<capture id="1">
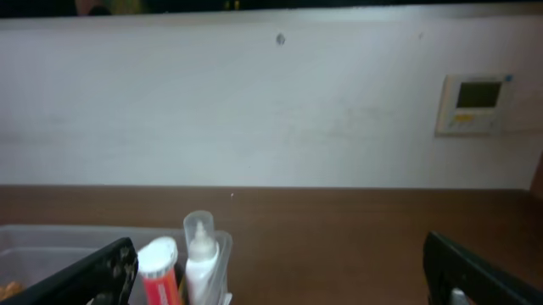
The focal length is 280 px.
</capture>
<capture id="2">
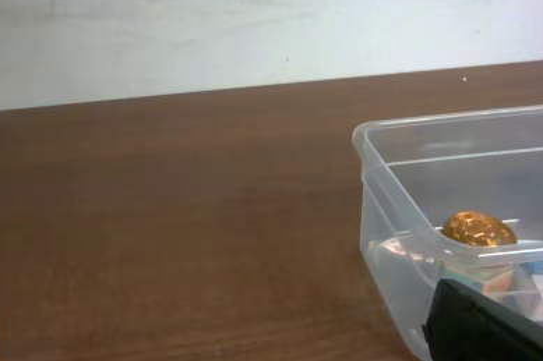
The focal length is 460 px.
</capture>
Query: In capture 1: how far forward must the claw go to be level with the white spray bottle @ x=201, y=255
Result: approximately 6 inches
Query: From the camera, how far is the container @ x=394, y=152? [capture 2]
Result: approximately 12 inches
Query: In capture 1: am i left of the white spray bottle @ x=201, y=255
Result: no
